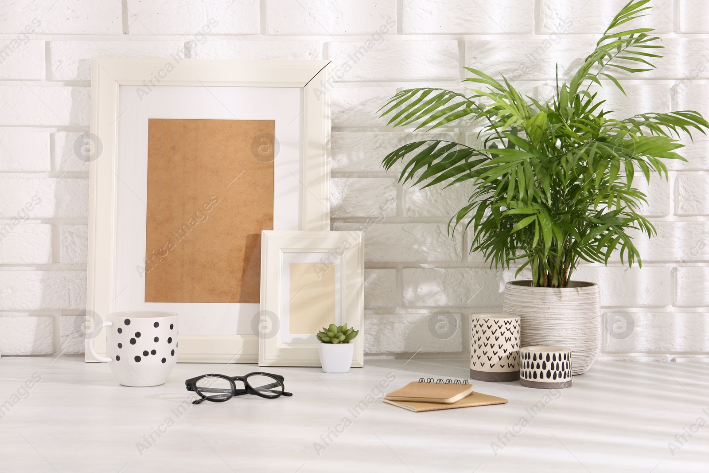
<question>real length of the kraft cover notebook at <459, 404>?</question>
<answer>Approximately 149 mm.</answer>
<question>Does the kraft paper insert at <208, 209> stretch wider than 500 mm? (yes/no)</question>
<answer>No.</answer>
<question>hey which is further back, the kraft paper insert at <208, 209> or the black eyeglasses</question>
<answer>The kraft paper insert.</answer>
<question>In actual size, not how it looks in the picture, is the kraft paper insert at <208, 209> or the ribbed ceramic pot at <559, 318> bigger?</question>
<answer>The kraft paper insert.</answer>
<question>If you measured the black eyeglasses with a tape, what would you get along its longest side?</question>
<answer>Approximately 140 mm.</answer>
<question>How far is the kraft paper insert at <208, 209> to the kraft cover notebook at <459, 404>?</question>
<answer>Approximately 531 mm.</answer>
